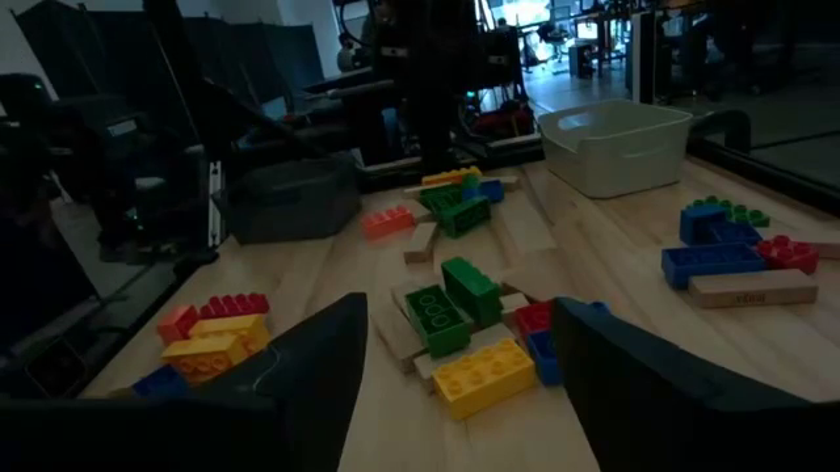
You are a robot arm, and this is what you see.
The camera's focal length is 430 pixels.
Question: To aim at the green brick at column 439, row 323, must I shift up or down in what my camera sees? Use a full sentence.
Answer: In the camera picture, the jaws need to travel toward the green brick at column 439, row 323 by going down.

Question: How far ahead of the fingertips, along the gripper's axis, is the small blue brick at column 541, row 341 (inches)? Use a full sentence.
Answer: The remaining forward travel before the fingers are even with the small blue brick at column 541, row 341 is 6.2 inches.

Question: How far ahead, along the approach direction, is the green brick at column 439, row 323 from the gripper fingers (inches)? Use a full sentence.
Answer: Along the gripper's pointing direction, the green brick at column 439, row 323 lies ahead of the fingertips by 7.0 inches.

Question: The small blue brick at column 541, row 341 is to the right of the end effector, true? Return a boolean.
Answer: True

